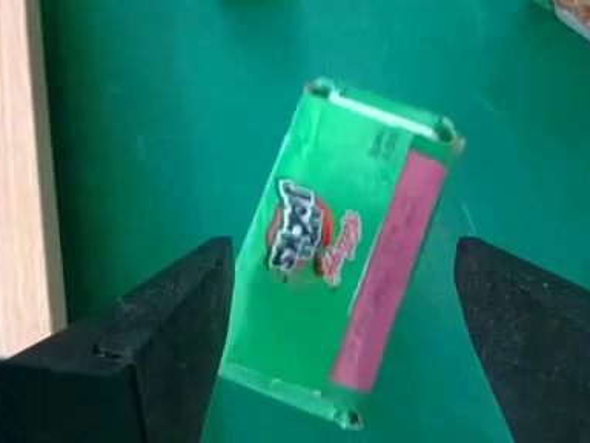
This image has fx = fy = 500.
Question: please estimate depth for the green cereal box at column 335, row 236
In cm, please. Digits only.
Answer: 12.4

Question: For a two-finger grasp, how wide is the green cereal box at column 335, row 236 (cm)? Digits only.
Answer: 4.2

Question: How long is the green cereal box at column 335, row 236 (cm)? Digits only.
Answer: 7.9

